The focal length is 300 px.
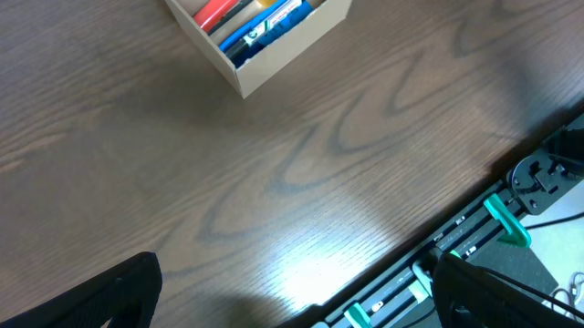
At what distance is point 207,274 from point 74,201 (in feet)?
0.649

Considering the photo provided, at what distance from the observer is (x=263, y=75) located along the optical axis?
1.260ft

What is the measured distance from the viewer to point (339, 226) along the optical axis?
39.7 cm

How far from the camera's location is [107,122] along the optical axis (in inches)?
15.53

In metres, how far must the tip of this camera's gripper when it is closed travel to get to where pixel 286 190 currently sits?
0.303

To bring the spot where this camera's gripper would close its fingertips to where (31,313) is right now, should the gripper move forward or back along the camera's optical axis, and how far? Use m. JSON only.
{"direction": "back", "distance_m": 0.038}

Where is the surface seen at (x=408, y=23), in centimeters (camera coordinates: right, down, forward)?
(16.8, -20.9, 43.5)

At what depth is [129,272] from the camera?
79mm

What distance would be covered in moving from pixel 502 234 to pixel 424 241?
0.354 ft

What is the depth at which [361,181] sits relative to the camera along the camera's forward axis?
0.406m

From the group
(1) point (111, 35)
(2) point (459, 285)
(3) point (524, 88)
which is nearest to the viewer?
(2) point (459, 285)

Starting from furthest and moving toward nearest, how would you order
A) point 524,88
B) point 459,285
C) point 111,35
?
1. point 524,88
2. point 111,35
3. point 459,285

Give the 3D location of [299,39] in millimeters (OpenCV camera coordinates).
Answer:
(7, -156, 369)

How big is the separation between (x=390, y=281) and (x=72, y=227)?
41.3cm

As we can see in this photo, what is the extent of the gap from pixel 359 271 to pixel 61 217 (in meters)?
0.395

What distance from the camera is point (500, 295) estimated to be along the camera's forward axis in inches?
2.61

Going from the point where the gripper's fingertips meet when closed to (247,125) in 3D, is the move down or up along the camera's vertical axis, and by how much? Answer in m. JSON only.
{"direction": "up", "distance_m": 0.087}

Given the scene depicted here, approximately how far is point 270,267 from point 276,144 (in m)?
0.163

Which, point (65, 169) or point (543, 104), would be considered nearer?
point (65, 169)

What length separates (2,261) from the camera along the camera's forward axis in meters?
0.369

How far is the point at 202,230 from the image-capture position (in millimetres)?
387

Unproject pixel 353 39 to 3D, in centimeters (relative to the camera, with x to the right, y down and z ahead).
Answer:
(8.5, -18.1, 42.7)

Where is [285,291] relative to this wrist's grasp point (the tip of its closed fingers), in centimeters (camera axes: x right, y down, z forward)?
(-1.1, 13.1, 28.9)

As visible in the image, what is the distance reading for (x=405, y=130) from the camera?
16.42 inches

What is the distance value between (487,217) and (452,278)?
37.5 centimetres

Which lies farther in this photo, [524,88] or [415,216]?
[524,88]

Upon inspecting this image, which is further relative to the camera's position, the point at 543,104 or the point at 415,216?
the point at 543,104
